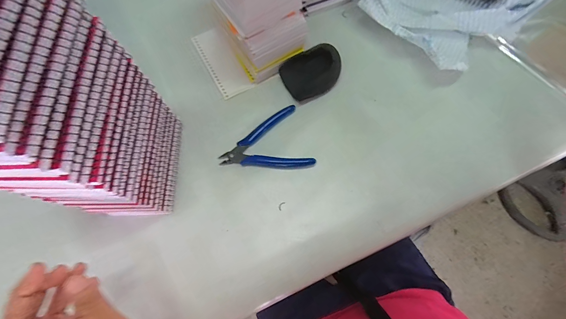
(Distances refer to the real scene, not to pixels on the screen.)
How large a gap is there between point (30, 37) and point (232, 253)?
269 millimetres

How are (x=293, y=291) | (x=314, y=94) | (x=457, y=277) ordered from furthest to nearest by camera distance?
(x=457, y=277)
(x=314, y=94)
(x=293, y=291)

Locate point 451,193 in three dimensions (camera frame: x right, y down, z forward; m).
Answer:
(0.214, 0.044, 0.345)

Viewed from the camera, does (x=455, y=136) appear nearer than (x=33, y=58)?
No

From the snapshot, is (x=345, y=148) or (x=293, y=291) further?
(x=345, y=148)

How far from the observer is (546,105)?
1.204 ft

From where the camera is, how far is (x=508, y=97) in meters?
0.37

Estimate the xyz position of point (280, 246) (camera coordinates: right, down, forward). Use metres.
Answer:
(-0.003, 0.107, 0.334)

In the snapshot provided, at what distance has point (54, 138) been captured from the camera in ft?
0.59

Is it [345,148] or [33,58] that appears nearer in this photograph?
[33,58]

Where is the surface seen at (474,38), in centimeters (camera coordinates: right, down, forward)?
(28.6, -18.1, 40.5)

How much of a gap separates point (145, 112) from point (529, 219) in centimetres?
133.8

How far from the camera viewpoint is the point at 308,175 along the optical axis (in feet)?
1.17

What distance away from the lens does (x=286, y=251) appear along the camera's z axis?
0.33 metres

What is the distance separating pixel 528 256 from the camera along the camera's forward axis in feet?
3.26

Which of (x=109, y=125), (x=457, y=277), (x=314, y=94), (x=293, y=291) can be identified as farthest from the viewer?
(x=457, y=277)

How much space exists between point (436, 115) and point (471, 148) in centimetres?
6.2

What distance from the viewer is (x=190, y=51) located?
0.42 meters

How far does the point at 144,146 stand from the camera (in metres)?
0.29

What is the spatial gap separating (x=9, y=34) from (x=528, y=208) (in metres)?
1.43

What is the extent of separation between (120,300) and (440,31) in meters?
0.55

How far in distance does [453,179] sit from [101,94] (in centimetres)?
40.0

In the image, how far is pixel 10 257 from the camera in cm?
33.8
